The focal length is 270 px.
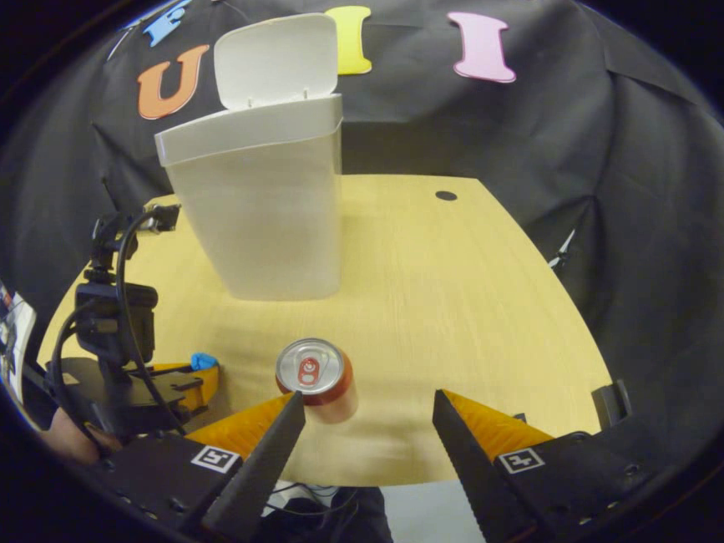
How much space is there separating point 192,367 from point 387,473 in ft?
0.846

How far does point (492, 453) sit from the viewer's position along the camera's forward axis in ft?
0.227

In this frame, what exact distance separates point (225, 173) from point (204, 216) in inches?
2.93

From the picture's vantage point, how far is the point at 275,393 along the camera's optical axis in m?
0.273

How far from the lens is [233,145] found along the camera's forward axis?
208 mm

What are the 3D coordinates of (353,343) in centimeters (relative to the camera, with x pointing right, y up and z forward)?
(-1.1, -10.4, 32.8)

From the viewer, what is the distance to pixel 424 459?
204 mm

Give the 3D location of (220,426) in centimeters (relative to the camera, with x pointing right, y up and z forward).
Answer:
(-6.7, -8.0, 8.9)

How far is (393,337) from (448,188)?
51.8cm

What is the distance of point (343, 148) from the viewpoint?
662 mm

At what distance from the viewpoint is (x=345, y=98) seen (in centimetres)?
54.8

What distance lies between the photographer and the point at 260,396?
10.60 inches

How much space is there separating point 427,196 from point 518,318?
41.2 cm

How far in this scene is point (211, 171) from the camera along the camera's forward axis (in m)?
0.227

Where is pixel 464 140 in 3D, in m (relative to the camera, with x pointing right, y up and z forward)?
(0.279, 0.414, 0.614)

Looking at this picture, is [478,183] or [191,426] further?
[478,183]

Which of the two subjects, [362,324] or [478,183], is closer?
[362,324]

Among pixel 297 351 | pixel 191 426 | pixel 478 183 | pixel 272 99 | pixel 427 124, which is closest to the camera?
pixel 297 351

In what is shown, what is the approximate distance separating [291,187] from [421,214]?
36.6cm

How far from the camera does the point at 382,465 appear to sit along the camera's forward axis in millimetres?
203

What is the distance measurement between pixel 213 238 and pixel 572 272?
1072 millimetres

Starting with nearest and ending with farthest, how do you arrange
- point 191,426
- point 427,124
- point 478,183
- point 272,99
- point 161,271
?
1. point 191,426
2. point 272,99
3. point 161,271
4. point 427,124
5. point 478,183
